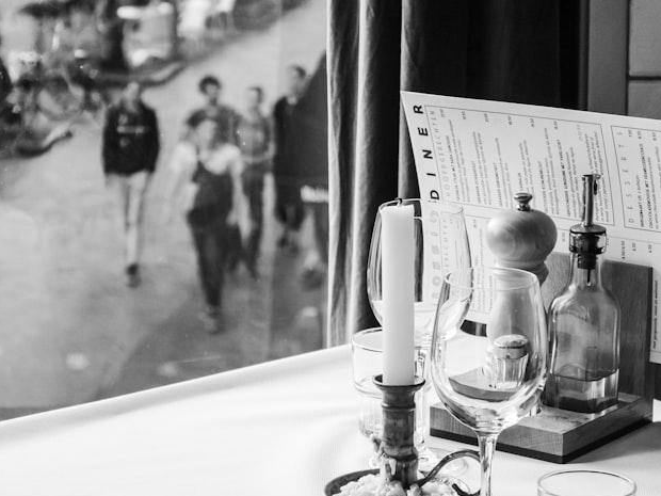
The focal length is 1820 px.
Between the wooden caddy box @ x=632, y=378 and the wine glass @ x=489, y=393, the one lying at greater depth is the wooden caddy box.
Between the paper menu @ x=631, y=201 and the white candle @ x=398, y=294, the one lying at greater depth is the paper menu.
The camera is separated from the spot at x=565, y=300 by 145 cm.
